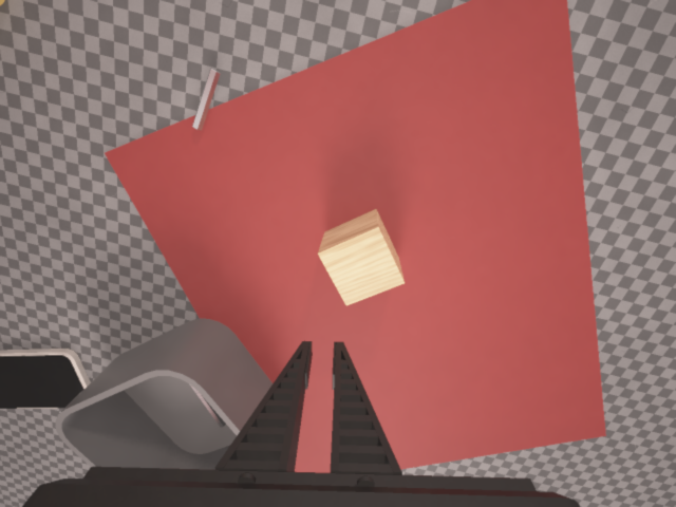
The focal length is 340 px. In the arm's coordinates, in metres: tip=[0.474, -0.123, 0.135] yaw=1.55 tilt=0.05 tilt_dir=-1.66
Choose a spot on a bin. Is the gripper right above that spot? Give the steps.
Bin: pixel (167, 404)
Going straight down, the gripper lands at: (337, 265)
Gap right in the image ≈ -0.164 m
Gap up in the image ≈ -0.154 m
Image right, in the arm's axes = (cos(yaw), sin(yaw)) = (cos(1.55), sin(1.55)) = (0.021, 1.000)
Image up, in the arm's axes = (-sin(yaw), cos(yaw)) = (-1.000, 0.021)
Move = gap right * image right + gap up * image up = -0.164 * (0.021, 1.000) + (-0.154) * (-1.000, 0.021) = (0.151, -0.167) m
New position = tip + move = (0.474, -0.123) + (0.151, -0.167) = (0.625, -0.290) m
Length of the move = sqrt(0.151^2 + (-0.167)^2) = 0.225 m
Lined up (within 0.02 m)? 0.225 >= 0.02, so no
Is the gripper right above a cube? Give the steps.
Cube: pixel (360, 258)
Going straight down, the gripper lands at: (337, 265)
Gap right in the image ≈ 0.017 m
Gap up in the image ≈ 0.024 m
Image right, in the arm's axes = (cos(yaw), sin(yaw)) = (cos(1.55), sin(1.55)) = (0.021, 1.000)
Image up, in the arm's axes = (-sin(yaw), cos(yaw)) = (-1.000, 0.021)
Move = gap right * image right + gap up * image up = 0.017 * (0.021, 1.000) + 0.024 * (-1.000, 0.021) = (-0.024, 0.018) m
New position = tip + move = (0.474, -0.123) + (-0.024, 0.018) = (0.450, -0.105) m
Length of the move = sqrt((-0.024)^2 + 0.018^2) = 0.030 m
Lined up (within 0.02 m)? 0.030 >= 0.02, so no
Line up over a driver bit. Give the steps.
Driver bit: pixel (206, 98)
Going straight down, the gripper lands at: (337, 265)
Gap right in the image ≈ -0.085 m
Gap up in the image ≈ 0.116 m
Image right, in the arm's axes = (cos(yaw), sin(yaw)) = (cos(1.55), sin(1.55)) = (0.021, 1.000)
Image up, in the arm's axes = (-sin(yaw), cos(yaw)) = (-1.000, 0.021)
Move = gap right * image right + gap up * image up = -0.085 * (0.021, 1.000) + 0.116 * (-1.000, 0.021) = (-0.118, -0.083) m
New position = tip + move = (0.474, -0.123) + (-0.118, -0.083) = (0.356, -0.206) m
Length of the move = sqrt((-0.118)^2 + (-0.083)^2) = 0.144 m
Lined up already (within 0.02 m)? 0.144 >= 0.02, so no
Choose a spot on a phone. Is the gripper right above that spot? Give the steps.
Phone: pixel (40, 378)
Going straight down, the gripper lands at: (337, 265)
Gap right in the image ≈ -0.281 m
Gap up in the image ≈ -0.128 m
Image right, in the arm's axes = (cos(yaw), sin(yaw)) = (cos(1.55), sin(1.55)) = (0.021, 1.000)
Image up, in the arm's axes = (-sin(yaw), cos(yaw)) = (-1.000, 0.021)
Move = gap right * image right + gap up * image up = -0.281 * (0.021, 1.000) + (-0.128) * (-1.000, 0.021) = (0.122, -0.284) m
New position = tip + move = (0.474, -0.123) + (0.122, -0.284) = (0.596, -0.407) m
Length of the move = sqrt(0.122^2 + (-0.284)^2) = 0.309 m
Lined up (within 0.02 m)? 0.309 >= 0.02, so no
